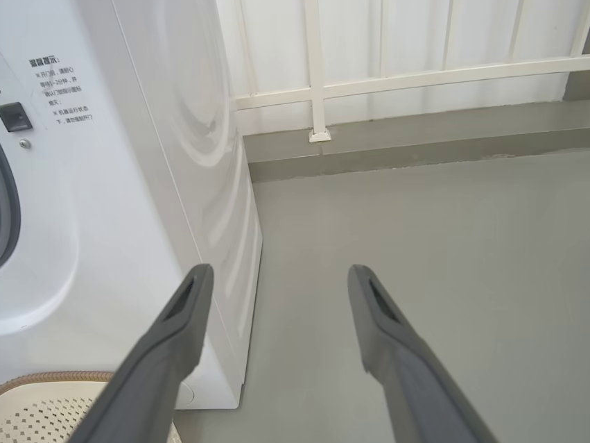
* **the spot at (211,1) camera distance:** 22.1 in
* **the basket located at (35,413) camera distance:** 17.7 in
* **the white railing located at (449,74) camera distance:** 45.4 in
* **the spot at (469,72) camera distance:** 45.2 in
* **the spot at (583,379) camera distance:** 20.1 in
